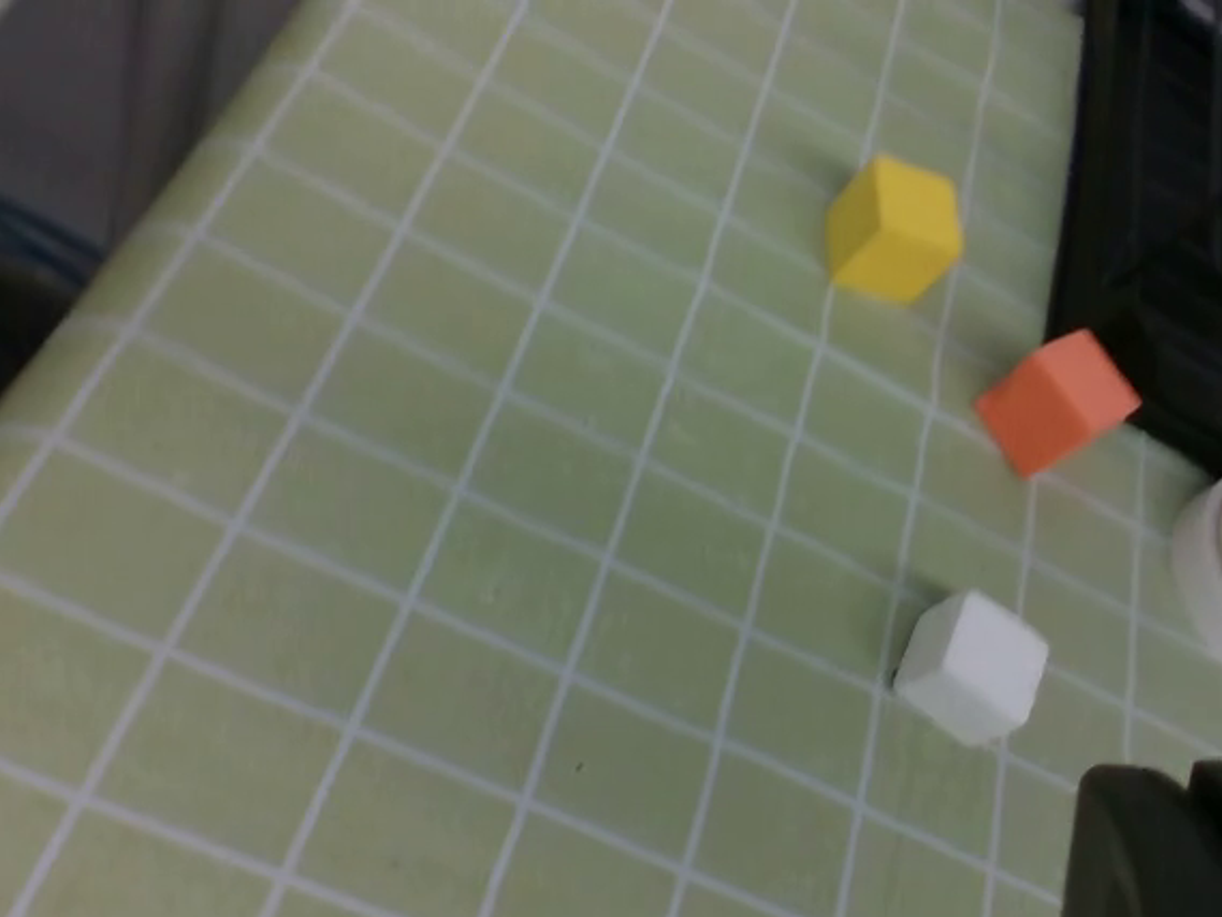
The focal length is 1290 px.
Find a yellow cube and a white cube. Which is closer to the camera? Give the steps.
Yellow cube: pixel (890, 224), depth ~ 47.8 cm
White cube: pixel (971, 666), depth ~ 40.0 cm
Depths: 40.0 < 47.8
Closer: white cube
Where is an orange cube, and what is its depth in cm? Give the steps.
Position in the image: (1068, 396)
Edge pixels: (998, 440), (1112, 364)
Span in the image = sqrt((1112 - 998)**2 + (440 - 364)**2) = 137 px
Actual span ~ 4.9 cm
Depth = focal length * actual span / span in the image = 1290 * 4.9 / 137 = 46.1 cm
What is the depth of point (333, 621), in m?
0.35
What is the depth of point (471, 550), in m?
0.38
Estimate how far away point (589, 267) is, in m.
0.45
